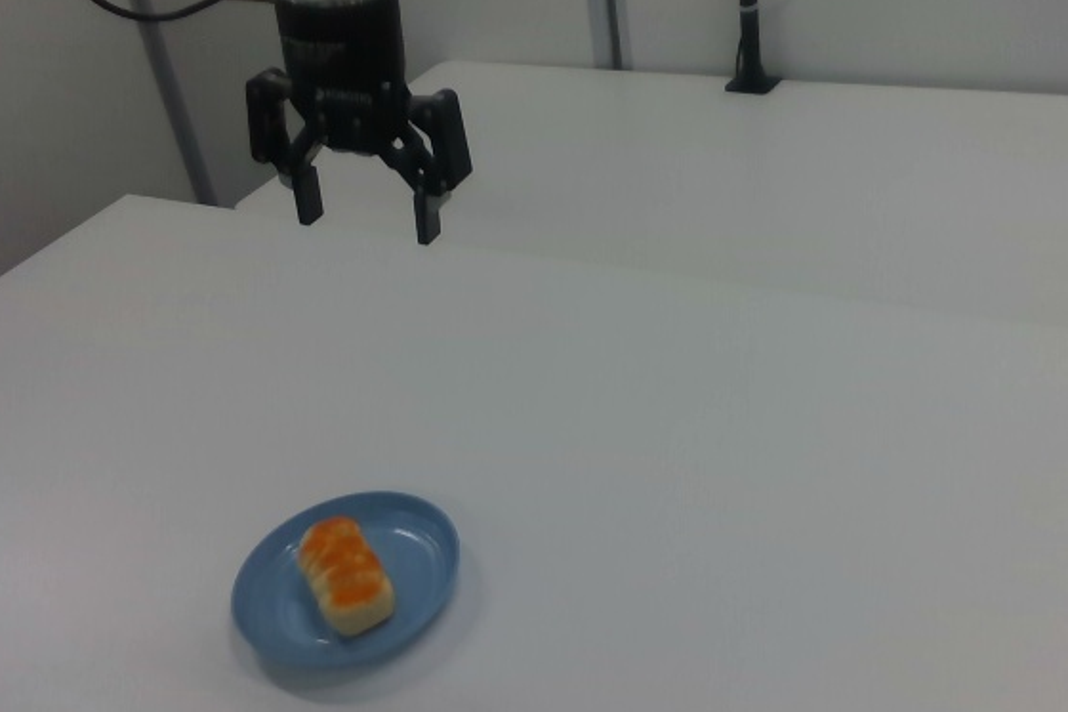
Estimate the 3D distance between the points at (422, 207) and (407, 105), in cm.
6.8
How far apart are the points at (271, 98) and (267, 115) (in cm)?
1.2
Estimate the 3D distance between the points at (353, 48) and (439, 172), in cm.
9.4
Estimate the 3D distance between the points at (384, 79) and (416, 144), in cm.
5.6
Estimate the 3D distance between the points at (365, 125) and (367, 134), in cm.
0.7
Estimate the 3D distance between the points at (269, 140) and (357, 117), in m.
0.081
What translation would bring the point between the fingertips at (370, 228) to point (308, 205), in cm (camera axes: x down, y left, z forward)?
-1.6, 4.4, 0.1
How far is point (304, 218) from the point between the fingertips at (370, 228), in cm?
4.7
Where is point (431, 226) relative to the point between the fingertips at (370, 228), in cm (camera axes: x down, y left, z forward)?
0.1, -4.6, -2.9
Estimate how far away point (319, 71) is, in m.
0.705
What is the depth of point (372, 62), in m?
0.709
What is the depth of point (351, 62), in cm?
70.2
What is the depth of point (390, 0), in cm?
71.4
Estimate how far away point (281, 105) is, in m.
0.769
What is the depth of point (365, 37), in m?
0.699
